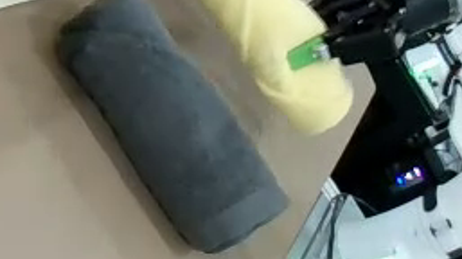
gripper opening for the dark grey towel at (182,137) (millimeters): 83
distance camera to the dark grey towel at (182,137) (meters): 0.47
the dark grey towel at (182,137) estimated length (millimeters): 204
